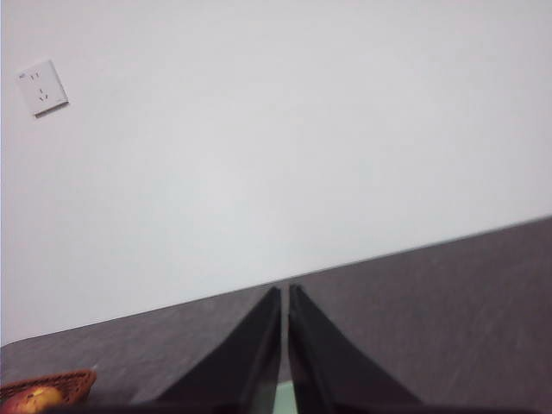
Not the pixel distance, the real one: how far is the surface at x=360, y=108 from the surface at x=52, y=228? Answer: Best guess: 69.0 cm.
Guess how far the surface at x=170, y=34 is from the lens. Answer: I'd say 71.8 cm.
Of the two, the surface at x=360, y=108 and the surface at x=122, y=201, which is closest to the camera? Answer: Going with the surface at x=360, y=108.
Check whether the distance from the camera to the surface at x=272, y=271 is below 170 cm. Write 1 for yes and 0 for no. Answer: 1
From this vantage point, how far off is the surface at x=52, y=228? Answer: Close to 84.6 cm.
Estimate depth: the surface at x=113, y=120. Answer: Estimated at 76.8 cm.
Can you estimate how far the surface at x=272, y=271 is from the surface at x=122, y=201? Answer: It's about 34.3 cm.
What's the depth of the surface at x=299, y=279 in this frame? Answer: It's 76.4 cm away.
